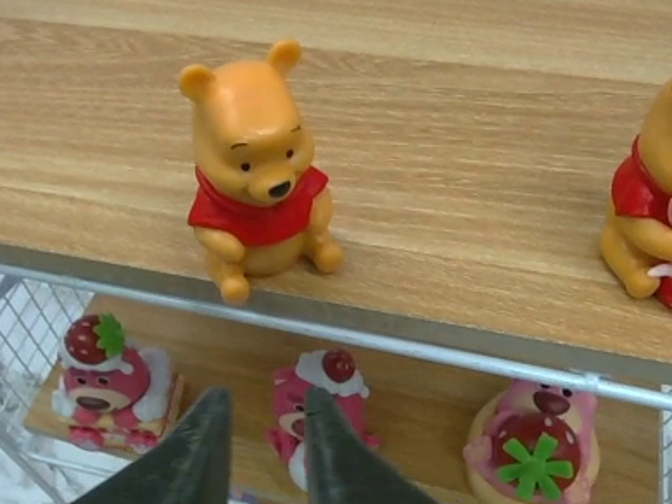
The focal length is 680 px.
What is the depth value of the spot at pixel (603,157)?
7.2 inches
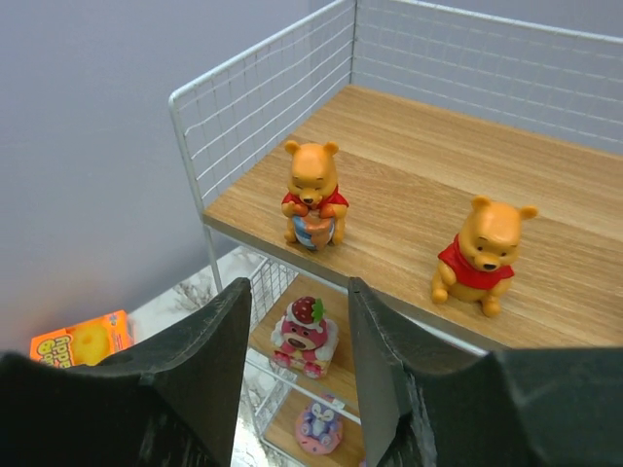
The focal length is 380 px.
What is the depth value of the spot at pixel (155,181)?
22.7 inches
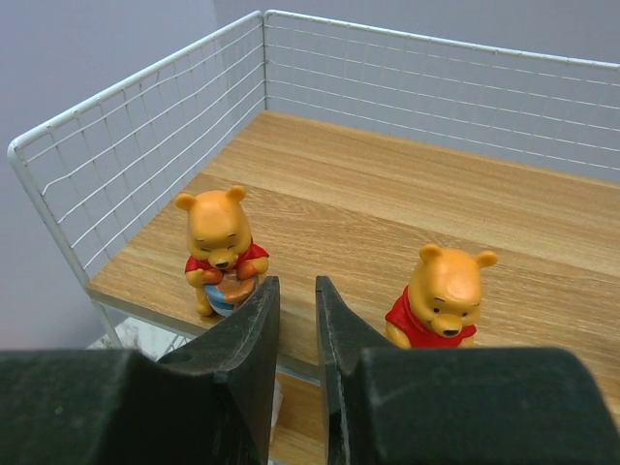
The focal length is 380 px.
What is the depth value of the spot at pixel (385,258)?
7.3 inches
